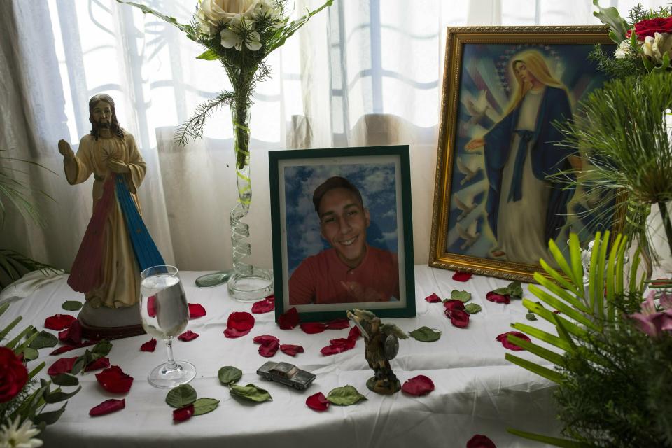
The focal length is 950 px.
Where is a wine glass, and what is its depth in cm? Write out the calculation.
Position in the image: (165, 321)
Endpoints: (158, 267), (173, 386)
Span in the image = √((173 − 158)² + (386 − 267)²) = 120 px
Actual span ≈ 16.8 cm
Depth = focal length × actual span / span in the image = 950 × 16.8 / 120 = 133.0 cm
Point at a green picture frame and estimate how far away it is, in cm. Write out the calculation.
Position in the image: (359, 234)
Endpoints: (337, 148), (345, 316)
Span in the image = √((345 − 337)² + (316 − 148)²) = 168 px
Actual span ≈ 27.0 cm
Depth = focal length × actual span / span in the image = 950 × 27.0 / 168 = 152.7 cm
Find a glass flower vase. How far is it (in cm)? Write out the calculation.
Position in the image: (241, 241)
Endpoints: (238, 103), (248, 300)
Span in the image = √((248 − 238)² + (300 − 103)²) = 197 px
Actual span ≈ 34.0 cm
Depth = focal length × actual span / span in the image = 950 × 34.0 / 197 = 164.0 cm
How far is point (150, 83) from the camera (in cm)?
170.7
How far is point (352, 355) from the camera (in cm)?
141.1
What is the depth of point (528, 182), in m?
1.60
